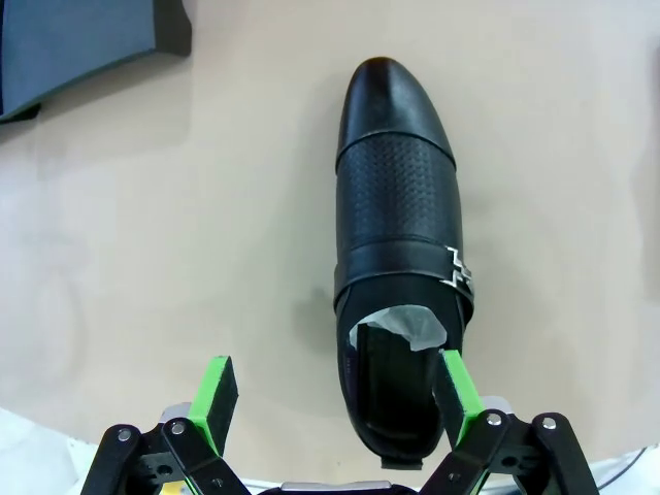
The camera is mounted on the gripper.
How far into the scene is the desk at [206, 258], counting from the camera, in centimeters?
Its depth is about 30.3 centimeters.
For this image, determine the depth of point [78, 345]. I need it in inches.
Point [78, 345] sits about 13.2 inches away.
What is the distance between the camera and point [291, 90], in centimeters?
Around 28.2 centimeters.
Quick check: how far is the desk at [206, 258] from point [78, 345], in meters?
Around 0.198 meters, point to point.
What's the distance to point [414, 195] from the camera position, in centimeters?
About 21.8 centimeters.
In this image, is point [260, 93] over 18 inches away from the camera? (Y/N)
N
